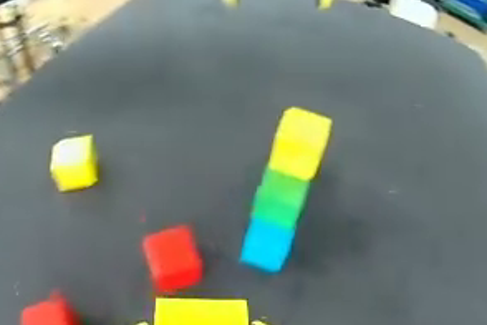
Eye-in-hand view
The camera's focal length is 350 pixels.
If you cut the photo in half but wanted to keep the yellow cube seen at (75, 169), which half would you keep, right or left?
left
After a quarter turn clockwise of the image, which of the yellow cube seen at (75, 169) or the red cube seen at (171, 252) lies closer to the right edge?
the yellow cube
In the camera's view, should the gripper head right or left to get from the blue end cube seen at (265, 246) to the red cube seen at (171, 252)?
left
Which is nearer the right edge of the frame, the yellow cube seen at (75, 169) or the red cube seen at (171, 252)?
the red cube
